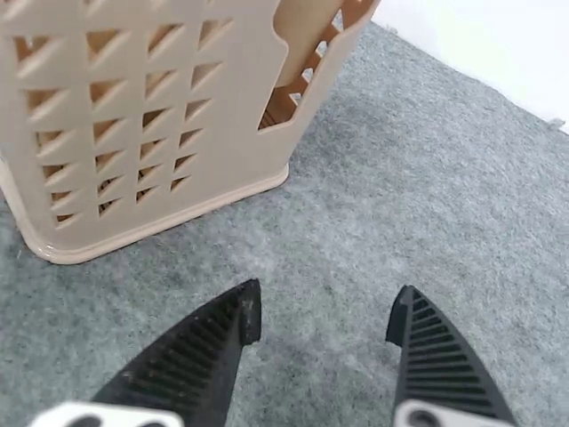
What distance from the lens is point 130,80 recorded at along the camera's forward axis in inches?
4.73

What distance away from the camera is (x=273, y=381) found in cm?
18.1

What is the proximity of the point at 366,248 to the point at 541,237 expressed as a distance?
13.3cm

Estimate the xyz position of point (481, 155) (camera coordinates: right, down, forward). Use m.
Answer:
(0.148, -0.043, 0.295)

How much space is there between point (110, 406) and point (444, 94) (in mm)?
324

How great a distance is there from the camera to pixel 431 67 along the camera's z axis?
1.111 ft

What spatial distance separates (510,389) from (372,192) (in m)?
0.127

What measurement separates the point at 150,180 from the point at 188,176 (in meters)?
0.021

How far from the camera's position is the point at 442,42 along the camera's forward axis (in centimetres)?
36.4

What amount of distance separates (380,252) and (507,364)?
0.287ft

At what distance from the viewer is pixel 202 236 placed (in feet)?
0.677

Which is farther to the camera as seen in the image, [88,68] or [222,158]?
[222,158]

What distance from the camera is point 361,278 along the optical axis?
0.712ft

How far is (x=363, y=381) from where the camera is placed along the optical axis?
0.191 m

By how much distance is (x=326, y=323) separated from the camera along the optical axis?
0.200 m

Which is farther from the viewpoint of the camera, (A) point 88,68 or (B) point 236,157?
(B) point 236,157

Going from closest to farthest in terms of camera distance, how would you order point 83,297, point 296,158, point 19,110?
point 19,110
point 83,297
point 296,158

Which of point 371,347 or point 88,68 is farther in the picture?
point 371,347

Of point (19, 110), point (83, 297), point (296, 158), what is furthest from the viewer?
point (296, 158)

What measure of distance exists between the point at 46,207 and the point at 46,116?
46 millimetres

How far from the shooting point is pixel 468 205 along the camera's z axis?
0.869 feet

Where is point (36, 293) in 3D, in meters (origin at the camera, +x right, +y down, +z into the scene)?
(-0.103, 0.033, 0.171)

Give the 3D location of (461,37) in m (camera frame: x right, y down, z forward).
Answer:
(0.162, -0.156, 0.358)
